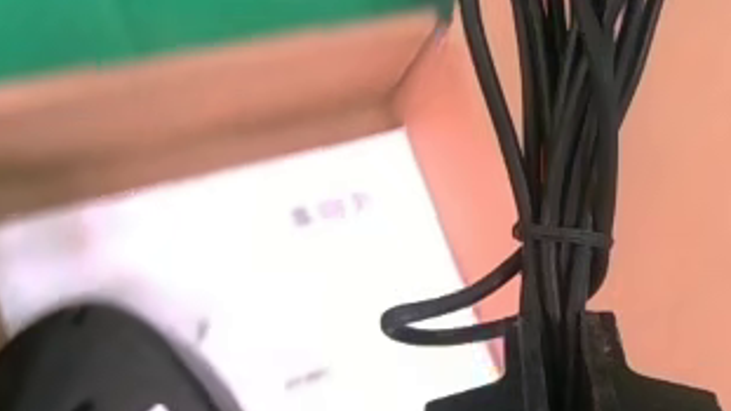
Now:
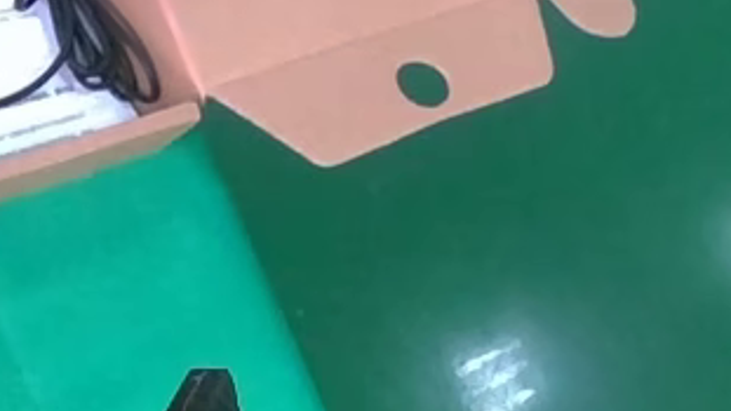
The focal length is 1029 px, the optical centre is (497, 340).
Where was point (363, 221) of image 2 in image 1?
out of view
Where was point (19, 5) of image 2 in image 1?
out of view
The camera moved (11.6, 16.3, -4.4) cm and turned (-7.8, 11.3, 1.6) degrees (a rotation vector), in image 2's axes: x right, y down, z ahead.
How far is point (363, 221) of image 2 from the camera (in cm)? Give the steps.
Same point in image 1: out of view, so can't triangulate
Depth by eye ≈ 48.2 cm
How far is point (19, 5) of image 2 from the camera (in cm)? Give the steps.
Same point in image 1: out of view, so can't triangulate
Depth by eye ≈ 39.8 cm
